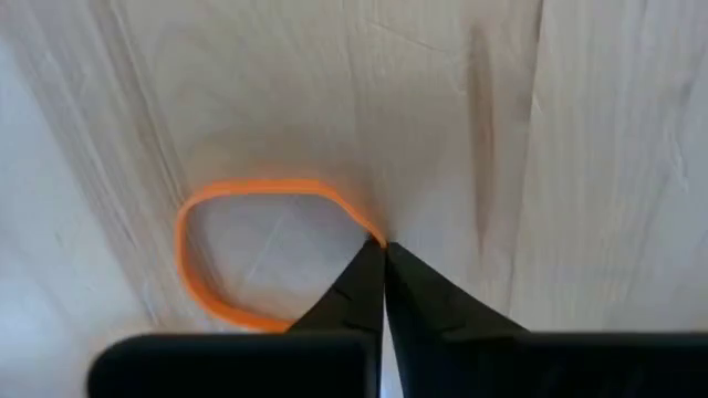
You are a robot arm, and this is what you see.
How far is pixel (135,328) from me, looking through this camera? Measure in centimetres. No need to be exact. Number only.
11
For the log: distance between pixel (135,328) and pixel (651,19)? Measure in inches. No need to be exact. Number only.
7
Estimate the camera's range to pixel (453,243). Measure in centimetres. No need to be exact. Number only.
11
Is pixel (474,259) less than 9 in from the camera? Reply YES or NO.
YES
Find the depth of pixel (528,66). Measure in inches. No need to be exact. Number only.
4
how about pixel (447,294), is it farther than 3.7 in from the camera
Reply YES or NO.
NO
